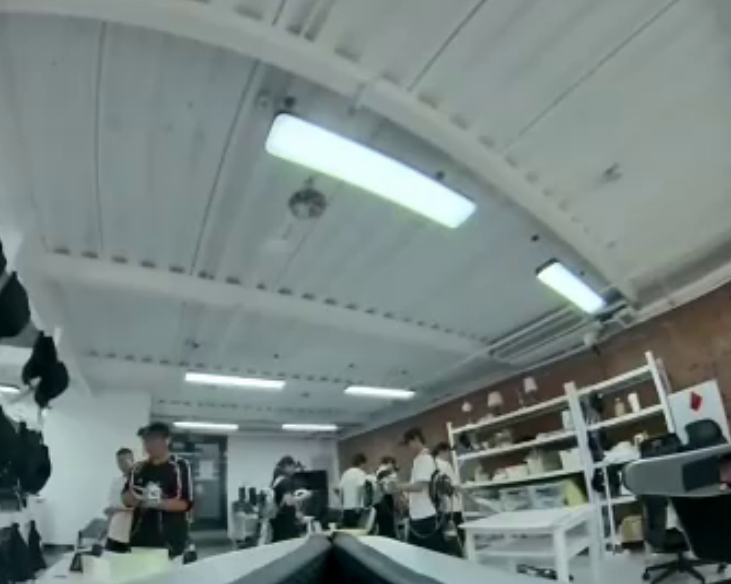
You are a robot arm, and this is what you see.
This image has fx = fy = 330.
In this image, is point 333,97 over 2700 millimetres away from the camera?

no

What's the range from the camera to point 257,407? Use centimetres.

The camera is 465.5 centimetres from point 257,407.

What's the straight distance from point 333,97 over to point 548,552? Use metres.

Close to 2.817 metres.

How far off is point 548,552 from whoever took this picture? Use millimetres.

The depth is 1510 millimetres.

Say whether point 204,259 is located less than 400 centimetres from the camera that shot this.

yes

